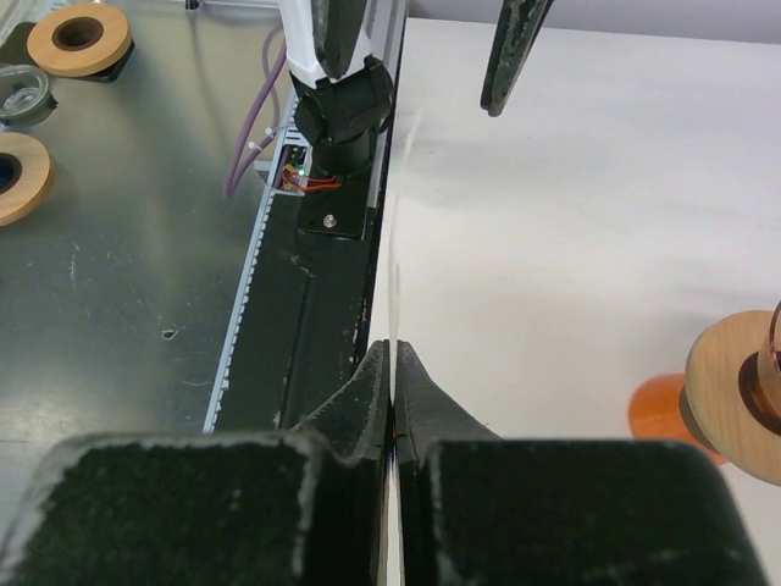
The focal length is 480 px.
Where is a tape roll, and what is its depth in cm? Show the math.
Pixel: (79, 39)
Edges: (33, 59), (127, 21)
Size in pixels = √((127 − 33)² + (59 − 21)²) = 101 px
Real size ≈ 11.9 cm
Depth = focal length × real size ÷ size in pixels = 480 × 11.9 ÷ 101 = 56.6 cm
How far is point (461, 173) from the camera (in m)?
0.56
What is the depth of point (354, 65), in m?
0.40
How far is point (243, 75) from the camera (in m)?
0.61
